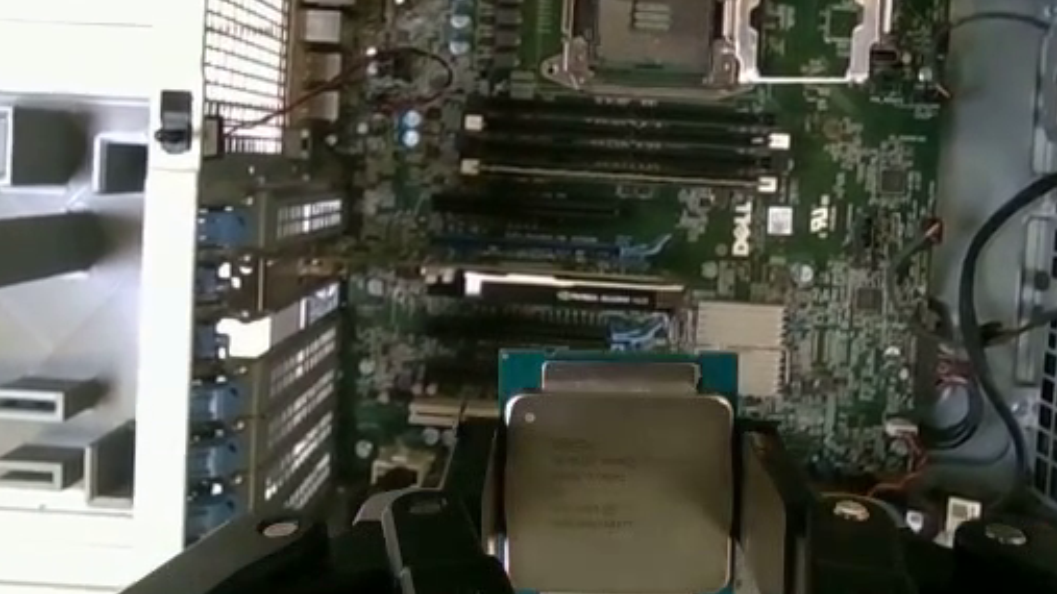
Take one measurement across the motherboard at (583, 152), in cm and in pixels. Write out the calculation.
True size ≈ 29.8 cm
Opposite edges: (326, 152), (937, 152)
Apparent size = 937 - 326 = 611 px
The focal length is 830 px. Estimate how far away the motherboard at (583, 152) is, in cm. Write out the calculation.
Distance = focal length · true size / apparent size = 830 · 29.8 / 611 = 40.5 cm
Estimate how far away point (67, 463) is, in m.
0.410
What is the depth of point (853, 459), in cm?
40.3
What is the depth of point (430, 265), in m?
0.349
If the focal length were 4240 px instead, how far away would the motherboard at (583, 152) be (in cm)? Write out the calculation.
Distance = focal length · true size / apparent size = 4240 · 29.8 / 611 = 206.8 cm
